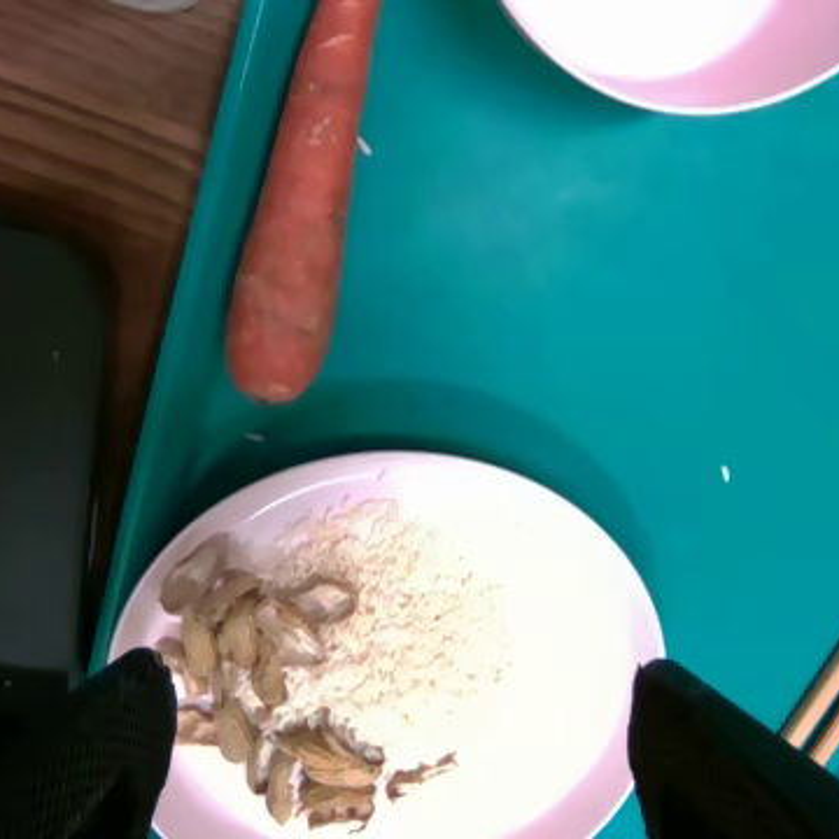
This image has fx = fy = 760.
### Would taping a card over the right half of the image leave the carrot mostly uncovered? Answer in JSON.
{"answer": "yes"}

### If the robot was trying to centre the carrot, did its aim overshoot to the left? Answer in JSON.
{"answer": "no"}

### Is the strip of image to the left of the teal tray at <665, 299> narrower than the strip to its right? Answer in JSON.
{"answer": "no"}

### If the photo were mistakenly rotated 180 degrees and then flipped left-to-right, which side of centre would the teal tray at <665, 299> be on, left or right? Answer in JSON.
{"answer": "right"}

